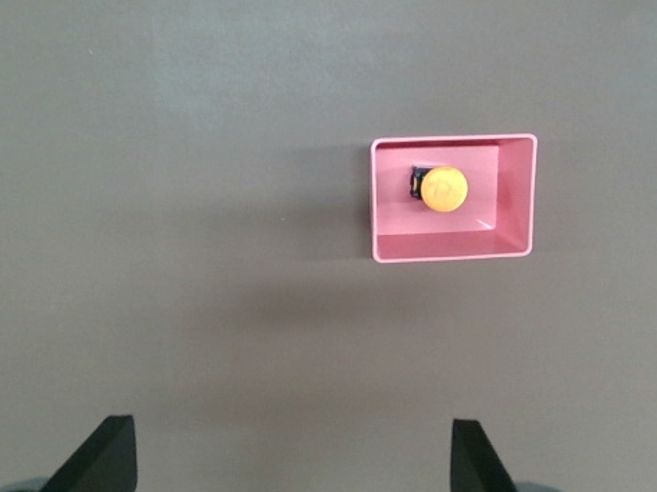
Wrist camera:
[request] Please tell me the depth of the spot at (445, 405) as seen from the camera. In cm, please. No need to be exact. Format: JSON
[reply] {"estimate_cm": 59}
[request] Camera-to-spot at (143, 242) range, in cm? No need to be exact. Format: JSON
[reply] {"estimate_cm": 53}
[request] What's the camera depth reading for the spot at (146, 113), in cm? No need to be exact. Format: JSON
[reply] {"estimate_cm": 50}
[request] Calculate the distance from the spot at (534, 312) to the spot at (143, 242). In cm, please. No need to be exact. Format: JSON
[reply] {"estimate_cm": 41}
